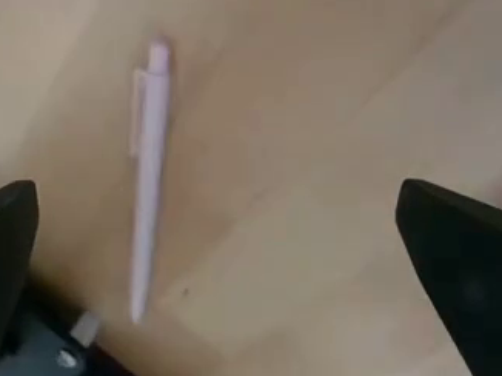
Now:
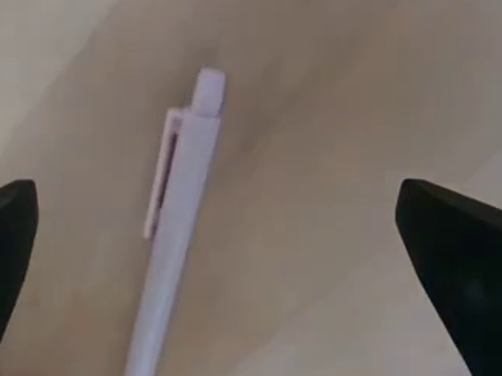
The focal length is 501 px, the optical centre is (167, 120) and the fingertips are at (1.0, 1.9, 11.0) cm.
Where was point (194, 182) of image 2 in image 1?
[157, 119]
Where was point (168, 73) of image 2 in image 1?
[133, 42]
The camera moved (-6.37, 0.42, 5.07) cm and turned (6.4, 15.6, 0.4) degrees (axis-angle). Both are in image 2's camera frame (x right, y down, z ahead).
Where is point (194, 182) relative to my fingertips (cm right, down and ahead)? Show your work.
In image 1: (157, 119)
Lens distortion: small
With the camera's turn undone = (157, 119) rotated by (-6.4, -15.6, -0.4) degrees = (16, 177)
Parallax in x = 16 − 194 = -178 px
Pixels from centre = 16 − 167 = -151 px
Depth = (focal length × move right − pixels from centre × move ahead) / parallax = (501 × (-6.37) − (-151) × 5.07) / (-178) = (-3191.37 − (-765.57)) / (-178) = -2425.8 / (-178) = 13.6 cm
Right of the camera = (x − centre x) × depth / focal length = (194 − 167) × 13.6 / 501 = 0.7 cm
Down from the camera = (y − centre y) × depth / focal length = (182 − 120) × 13.6 / 501 = 1.7 cm
Offset = (right, down, depth) − fingertips = (0.7, 1.7, 13.6) − (1.0, 1.9, 11.0) = (-0.3, -0.2, 2.6) cm
Between the fingers? no
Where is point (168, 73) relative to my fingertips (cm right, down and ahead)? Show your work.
In image 1: (133, 42)
Lens distortion: small
With the camera's turn undone = (133, 42) rotated by (-6.4, -15.6, -0.4) degrees = (-10, 97)
Parallax in x = -10 − 168 = -178 px
Pixels from centre = -10 − 167 = -177 px
Depth = (focal length × move right − pixels from centre × move ahead) / parallax = (501 × (-6.37) − (-177) × 5.07) / (-178) = (-3191.37 − (-897.39)) / (-178) = -2293.98 / (-178) = 12.9 cm
Right of the camera = (x − centre x) × depth / focal length = (168 − 167) × 12.9 / 501 = 0.0 cm
Down from the camera = (y − centre y) × depth / focal length = (73 − 120) × 12.9 / 501 = -1.2 cm
Offset = (right, down, depth) − fingertips = (0.0, -1.2, 12.9) − (1.0, 1.9, 11.0) = (-1.0, -3.1, 1.9) cm
Between the fingers? no
